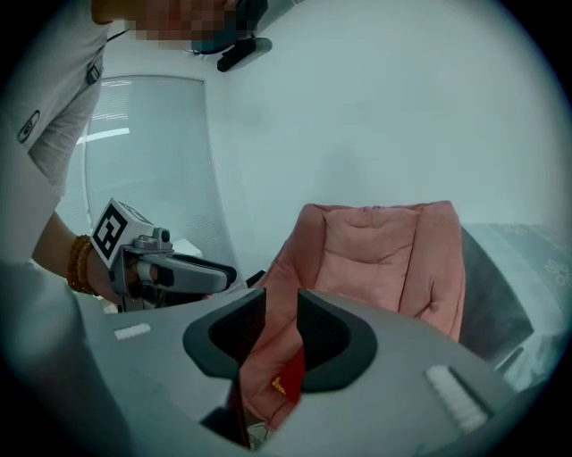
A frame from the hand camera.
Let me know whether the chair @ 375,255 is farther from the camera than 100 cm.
no

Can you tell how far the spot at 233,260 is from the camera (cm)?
Roughly 146.5 cm.

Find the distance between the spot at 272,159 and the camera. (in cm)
About 104.4 cm from the camera.

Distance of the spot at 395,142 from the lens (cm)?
49.1 cm.

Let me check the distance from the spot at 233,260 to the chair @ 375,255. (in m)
Estimated: 1.407 m.

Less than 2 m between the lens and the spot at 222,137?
yes

